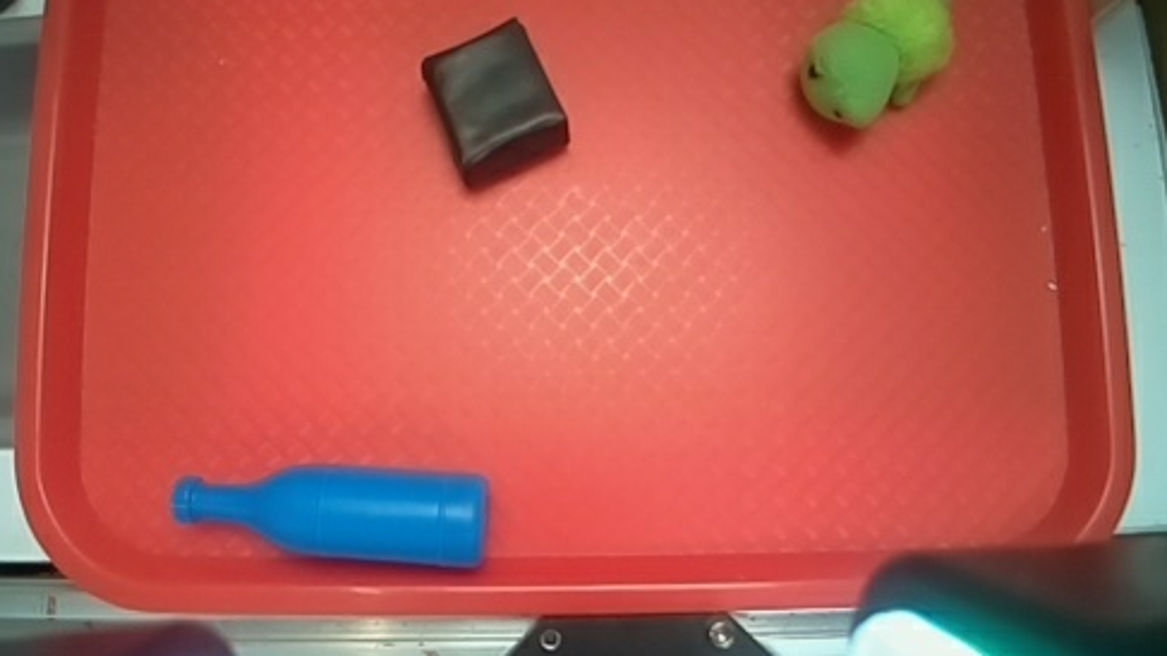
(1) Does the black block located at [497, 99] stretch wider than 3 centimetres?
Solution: Yes.
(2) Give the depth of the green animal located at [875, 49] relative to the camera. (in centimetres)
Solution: 27.9 centimetres.
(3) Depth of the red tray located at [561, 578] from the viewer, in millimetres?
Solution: 281 millimetres.
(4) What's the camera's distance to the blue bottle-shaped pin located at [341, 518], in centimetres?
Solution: 27.0 centimetres.
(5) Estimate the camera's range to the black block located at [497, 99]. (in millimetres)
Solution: 283 millimetres.
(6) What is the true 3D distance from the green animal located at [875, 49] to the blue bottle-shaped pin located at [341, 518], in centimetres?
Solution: 25.2 centimetres.
